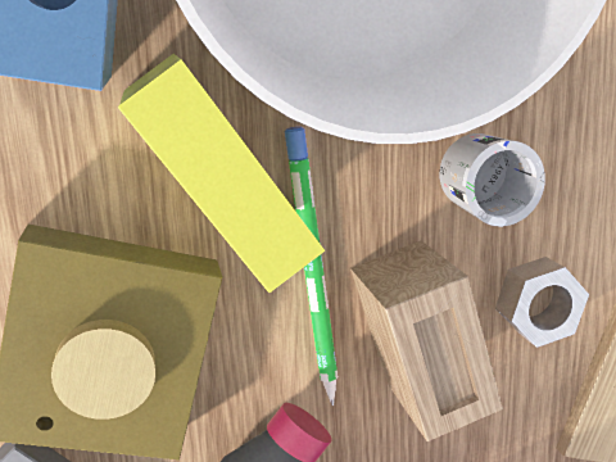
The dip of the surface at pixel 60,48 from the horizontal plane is 0°.
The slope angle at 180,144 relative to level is 0°.
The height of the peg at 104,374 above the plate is 1.1 centimeters.
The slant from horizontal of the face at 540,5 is 76°.
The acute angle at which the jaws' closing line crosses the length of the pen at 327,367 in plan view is 83°.
